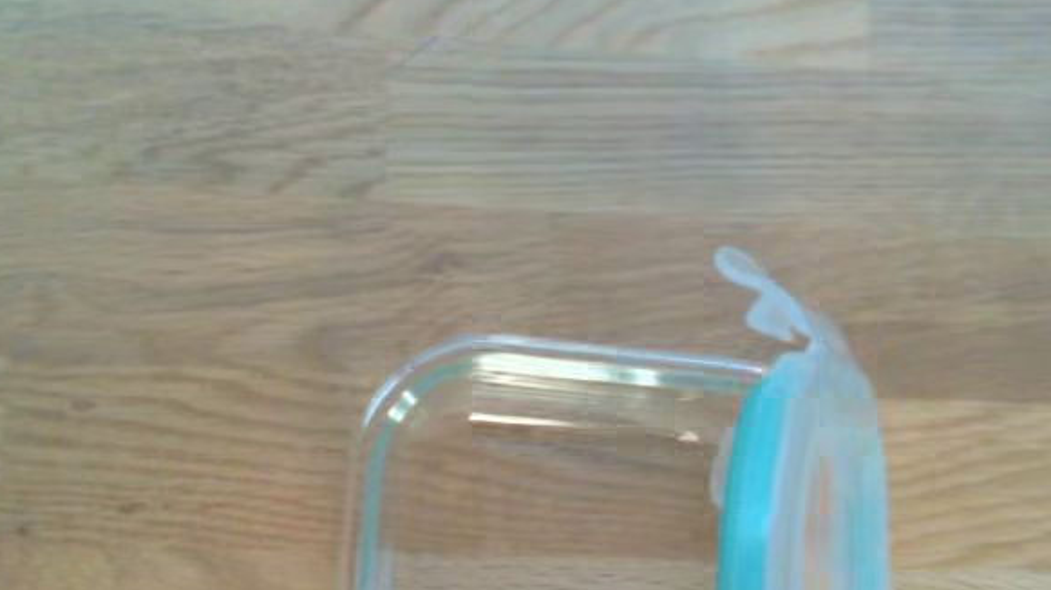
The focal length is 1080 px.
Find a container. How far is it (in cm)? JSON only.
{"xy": [610, 545], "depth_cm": 31.6}
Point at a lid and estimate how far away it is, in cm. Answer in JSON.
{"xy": [804, 560], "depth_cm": 31.9}
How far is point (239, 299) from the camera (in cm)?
30.8
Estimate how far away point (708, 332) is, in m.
0.326
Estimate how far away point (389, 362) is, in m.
0.312
